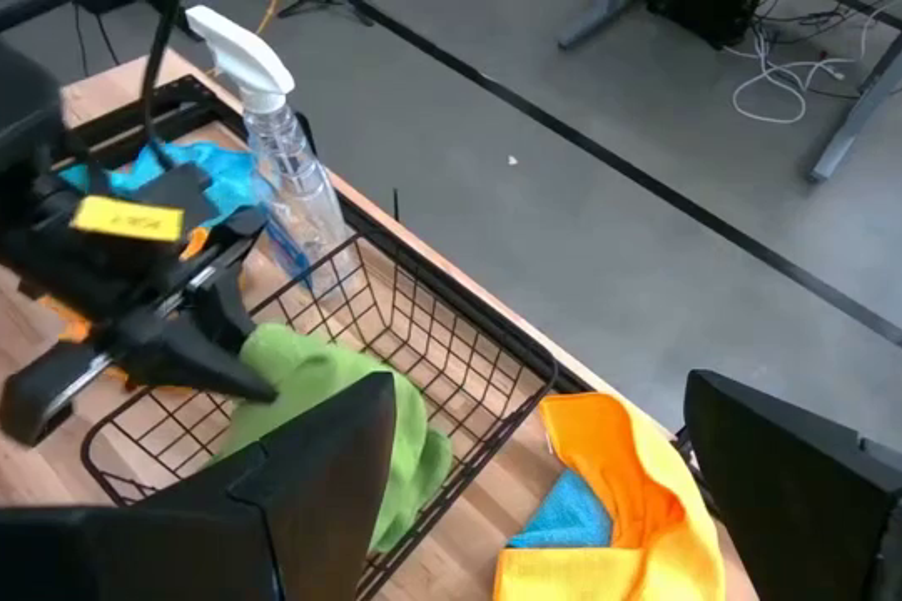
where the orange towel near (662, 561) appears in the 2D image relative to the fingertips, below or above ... below
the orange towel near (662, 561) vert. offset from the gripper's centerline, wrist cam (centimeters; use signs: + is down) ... 29.0
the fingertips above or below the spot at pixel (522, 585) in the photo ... above
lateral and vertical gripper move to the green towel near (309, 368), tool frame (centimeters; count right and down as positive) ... -12.2, 9.5
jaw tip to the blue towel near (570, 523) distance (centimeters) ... 39.6
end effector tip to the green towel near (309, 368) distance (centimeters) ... 24.8
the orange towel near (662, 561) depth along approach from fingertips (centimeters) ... 23.5
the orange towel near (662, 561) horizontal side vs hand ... right
